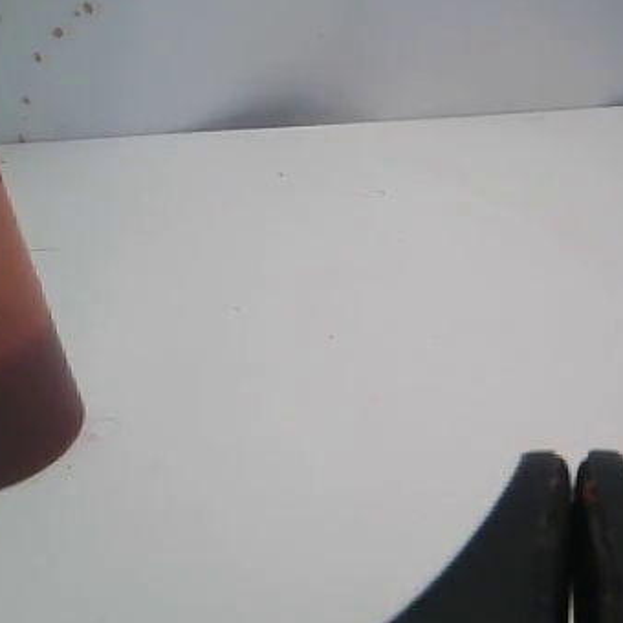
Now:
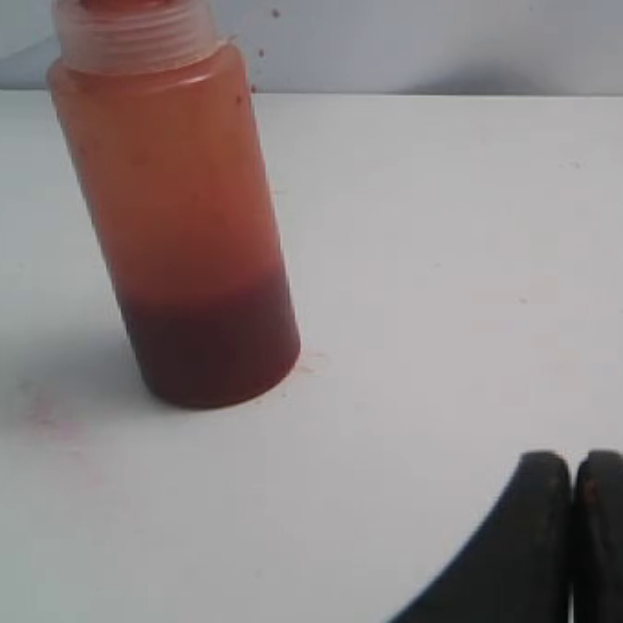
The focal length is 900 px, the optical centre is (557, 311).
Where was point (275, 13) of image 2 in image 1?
[37, 57]
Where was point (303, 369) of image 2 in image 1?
[89, 437]
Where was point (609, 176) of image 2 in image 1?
[414, 201]
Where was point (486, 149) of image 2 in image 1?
[285, 183]
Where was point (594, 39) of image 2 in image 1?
[388, 64]
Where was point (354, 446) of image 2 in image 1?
[152, 512]
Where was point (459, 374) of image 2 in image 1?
[266, 421]
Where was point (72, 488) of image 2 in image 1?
out of view
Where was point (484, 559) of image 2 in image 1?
on the gripper
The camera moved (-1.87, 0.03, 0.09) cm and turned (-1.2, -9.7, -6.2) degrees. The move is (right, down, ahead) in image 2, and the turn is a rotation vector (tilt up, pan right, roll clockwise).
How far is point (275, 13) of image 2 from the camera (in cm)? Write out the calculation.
Same point in image 1: (37, 57)
Lens distortion: too large to triangulate
Depth by eye ~ 69.0 cm
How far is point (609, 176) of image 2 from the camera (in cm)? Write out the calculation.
Same point in image 1: (414, 201)
Lens distortion: small
With the camera's turn undone = (414, 201) rotated by (1.2, 9.7, 6.2) degrees = (581, 177)
Parallax in x = 581 - 609 = -28 px
Pixels from centre = 581 - 557 = 24 px
Depth = (focal length * move right - pixels from centre * move ahead) / parallax = (900 * (-1.87) - 24 * 0.09) / (-28) = (-1683 - 2.16) / (-28) = -1685.16 / (-28) = 60.2 cm
